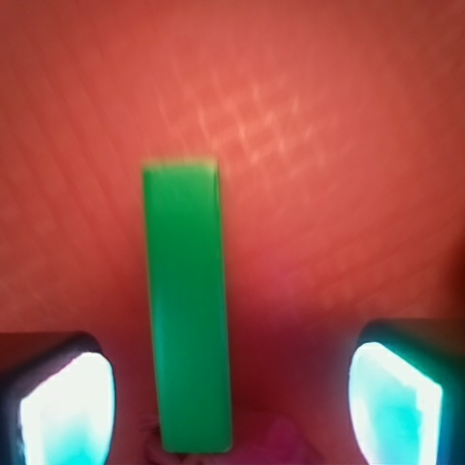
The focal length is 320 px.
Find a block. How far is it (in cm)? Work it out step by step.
Location: (186, 310)
Edges: (150, 310), (226, 305)
Apparent size = √((226 - 150)² + (310 - 305)²) = 76 px
True size ≈ 1.9 cm
Distance = focal length · true size / apparent size = 320 · 1.9 / 76 = 8.0 cm
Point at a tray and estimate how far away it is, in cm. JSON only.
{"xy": [359, 146], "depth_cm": 9.4}
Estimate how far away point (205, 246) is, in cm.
7.7
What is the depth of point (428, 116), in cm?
9.4
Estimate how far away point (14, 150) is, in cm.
9.2
